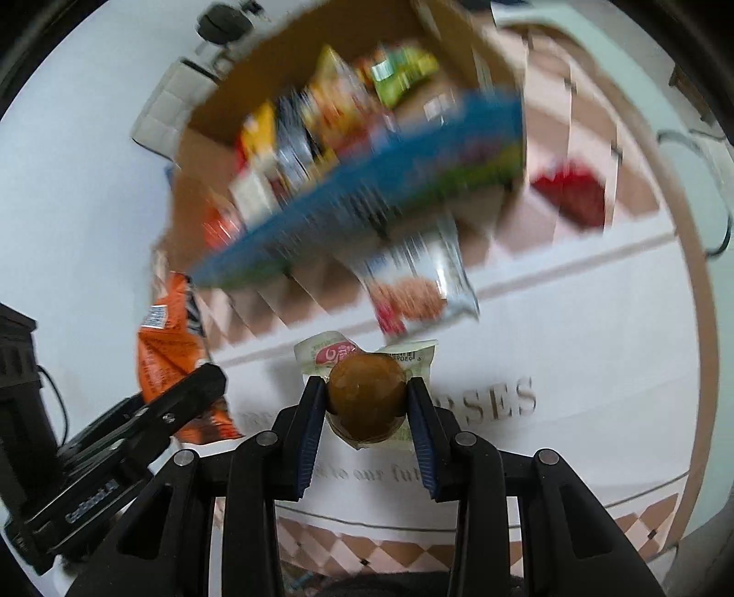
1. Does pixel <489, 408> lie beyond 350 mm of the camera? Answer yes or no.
No
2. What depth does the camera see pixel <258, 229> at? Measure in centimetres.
~19 cm
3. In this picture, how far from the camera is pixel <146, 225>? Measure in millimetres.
~721 mm
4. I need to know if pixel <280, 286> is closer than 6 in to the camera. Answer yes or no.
No
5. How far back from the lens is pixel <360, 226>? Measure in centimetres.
~24 cm
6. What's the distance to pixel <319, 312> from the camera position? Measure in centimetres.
~29 cm
